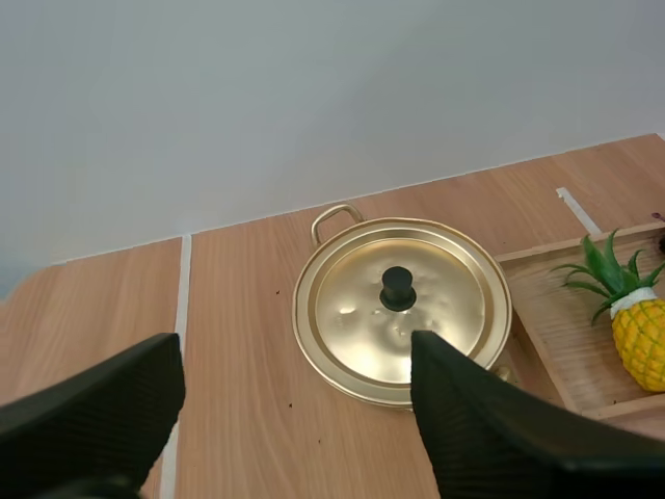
**Tell me if the spot at pixel 218,169 is beyond 200 mm from the camera.**
Yep.

**please estimate depth for the spot at pixel 51,257
A rough figure will do.**
490 mm, roughly.

**Could you figure out which of the spot at pixel 419,449 and the spot at pixel 191,161 is farther away?**
It's the spot at pixel 191,161.

